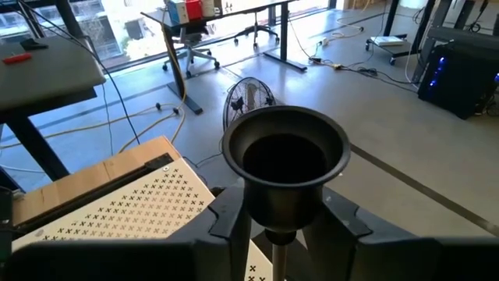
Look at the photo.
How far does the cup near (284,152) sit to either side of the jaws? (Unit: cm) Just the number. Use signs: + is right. 0.1
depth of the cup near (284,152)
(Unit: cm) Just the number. 9.8
